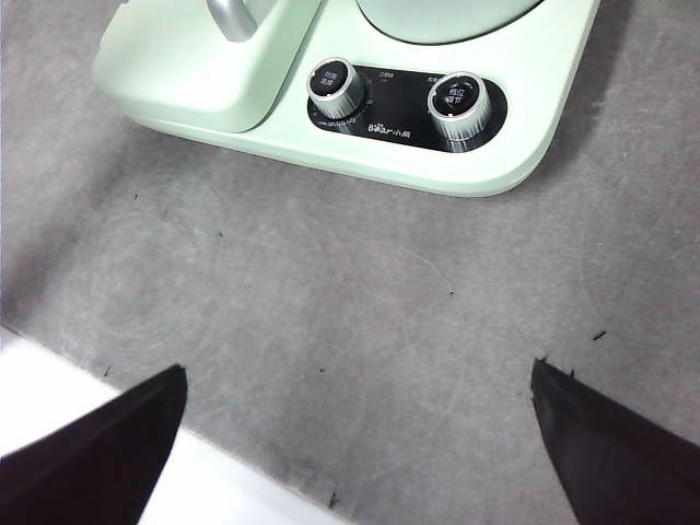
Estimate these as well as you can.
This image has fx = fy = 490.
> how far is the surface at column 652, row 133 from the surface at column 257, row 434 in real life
approximately 31.9 centimetres
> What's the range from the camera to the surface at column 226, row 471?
approximately 33.6 centimetres
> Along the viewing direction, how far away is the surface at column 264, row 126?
approximately 34.8 centimetres
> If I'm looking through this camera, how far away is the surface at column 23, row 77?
approximately 59.3 centimetres
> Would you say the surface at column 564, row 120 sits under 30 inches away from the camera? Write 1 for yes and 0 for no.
1
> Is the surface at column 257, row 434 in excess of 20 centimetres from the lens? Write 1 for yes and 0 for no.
1
